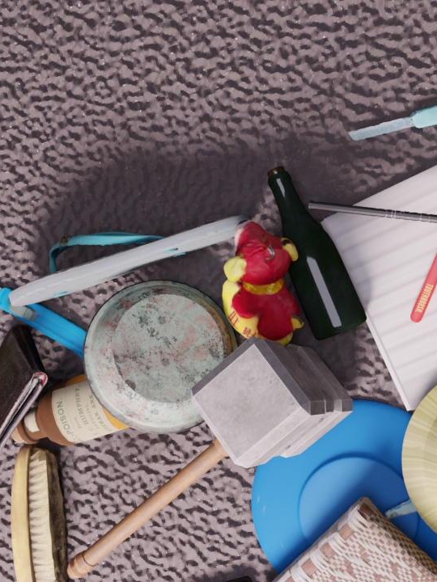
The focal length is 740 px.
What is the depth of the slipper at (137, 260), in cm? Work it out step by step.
Opposite edges: (9, 301), (241, 226)
True size across the view ≈ 24.5 cm
Size in pixels = √((241 − 9)² + (301 − 226)²) = 244 px
Distance from the camera = focal length × true size / size in pixels = 740 × 24.5 / 244 = 74.3 cm
